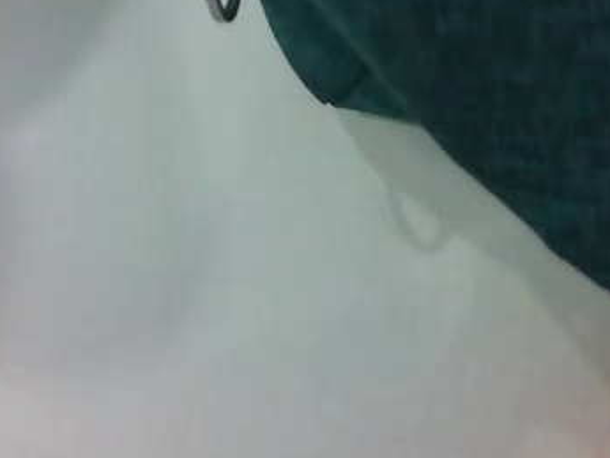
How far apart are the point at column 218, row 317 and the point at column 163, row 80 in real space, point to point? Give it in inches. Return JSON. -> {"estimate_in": 2.6}
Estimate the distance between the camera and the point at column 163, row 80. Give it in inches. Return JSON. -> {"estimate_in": 11.4}
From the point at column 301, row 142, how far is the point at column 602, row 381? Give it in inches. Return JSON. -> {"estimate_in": 3.7}
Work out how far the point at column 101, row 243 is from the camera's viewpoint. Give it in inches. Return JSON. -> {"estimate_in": 11.1}
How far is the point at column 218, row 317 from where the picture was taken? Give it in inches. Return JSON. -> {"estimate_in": 10.6}
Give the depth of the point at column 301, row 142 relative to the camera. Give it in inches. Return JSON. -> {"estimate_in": 10.8}
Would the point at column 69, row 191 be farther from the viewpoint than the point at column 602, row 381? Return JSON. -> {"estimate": true}
